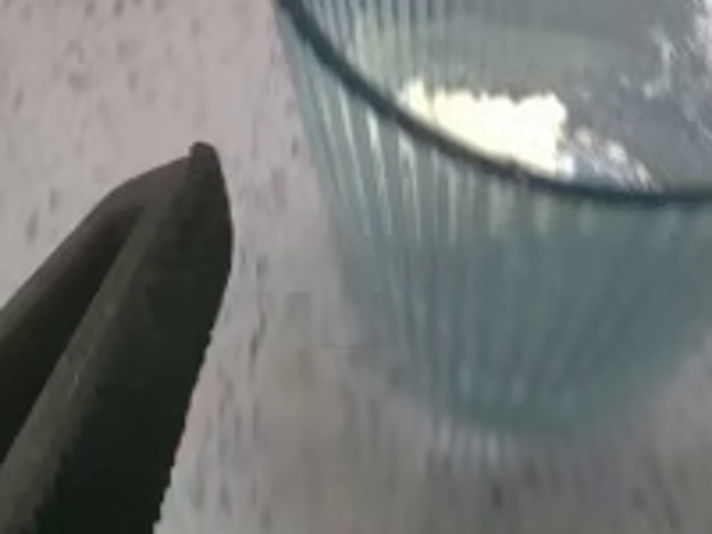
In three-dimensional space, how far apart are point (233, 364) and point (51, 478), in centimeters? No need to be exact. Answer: About 14 centimeters apart.
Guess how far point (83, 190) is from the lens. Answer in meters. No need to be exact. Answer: Approximately 0.24 meters.
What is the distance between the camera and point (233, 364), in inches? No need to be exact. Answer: I'd estimate 9 inches.
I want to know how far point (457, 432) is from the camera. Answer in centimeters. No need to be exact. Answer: I'd estimate 22 centimeters.
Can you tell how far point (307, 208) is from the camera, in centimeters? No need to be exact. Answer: I'd estimate 24 centimeters.
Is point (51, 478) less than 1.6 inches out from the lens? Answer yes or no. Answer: No
